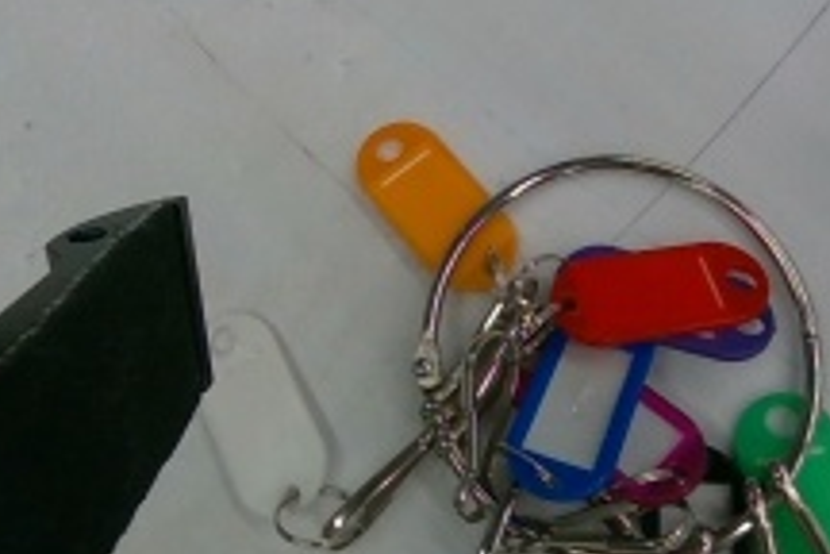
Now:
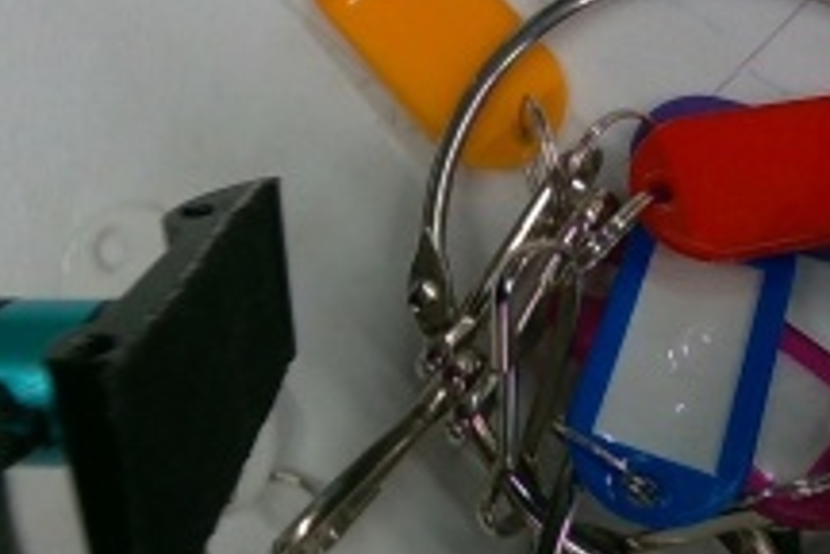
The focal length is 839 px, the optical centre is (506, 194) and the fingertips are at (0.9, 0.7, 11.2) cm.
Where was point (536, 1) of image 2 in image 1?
[499, 185]
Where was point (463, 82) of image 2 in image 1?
[451, 236]
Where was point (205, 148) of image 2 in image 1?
[286, 276]
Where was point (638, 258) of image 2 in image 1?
[556, 346]
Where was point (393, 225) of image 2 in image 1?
[407, 326]
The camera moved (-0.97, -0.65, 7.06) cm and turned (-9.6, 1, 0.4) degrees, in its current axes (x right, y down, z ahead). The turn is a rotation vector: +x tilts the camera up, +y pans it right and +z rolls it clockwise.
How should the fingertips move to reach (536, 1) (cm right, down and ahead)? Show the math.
In image 1: (499, 185)
Lens distortion: small
Without the rotation = (499, 185) rotated by (9.6, -1, -0.4) degrees = (484, 43)
Parallax in x = 484 − 536 = -52 px
Pixels from centre = 484 − 506 = -22 px
Depth = (focal length × move right − pixels from centre × move ahead) / parallax = (839 × (-0.97) − (-22) × 7.06) / (-52) = (-813.83 − (-155.32)) / (-52) = -658.51 / (-52) = 12.7 cm
Right of the camera = (x − centre x) × depth / focal length = (536 − 506) × 12.7 / 839 = 0.5 cm
Down from the camera = (y − centre y) × depth / focal length = (1 − 194) × 12.7 / 839 = -2.9 cm
From the fingertips = (right, down, depth) − fingertips = (0.5, -2.9, 12.7) − (0.9, 0.7, 11.2) = (-0.4, -3.6, 1.5) cm
Between the fingers? no
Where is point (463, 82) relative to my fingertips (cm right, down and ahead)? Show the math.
In image 1: (451, 236)
Lens distortion: small
Without the rotation = (451, 236) rotated by (9.6, -1, -0.4) degrees = (436, 95)
Parallax in x = 436 − 463 = -27 px
Pixels from centre = 436 − 506 = -70 px
Depth = (focal length × move right − pixels from centre × move ahead) / parallax = (839 × (-0.97) − (-70) × 7.06) / (-27) = (-813.83 − (-494.2)) / (-27) = -319.63 / (-27) = 11.8 cm
Right of the camera = (x − centre x) × depth / focal length = (463 − 506) × 11.8 / 839 = -0.6 cm
Down from the camera = (y − centre y) × depth / focal length = (82 − 194) × 11.8 / 839 = -1.6 cm
From the fingertips = (right, down, depth) − fingertips = (-0.6, -1.6, 11.8) − (0.9, 0.7, 11.2) = (-1.5, -2.3, 0.6) cm
Between the fingers? no
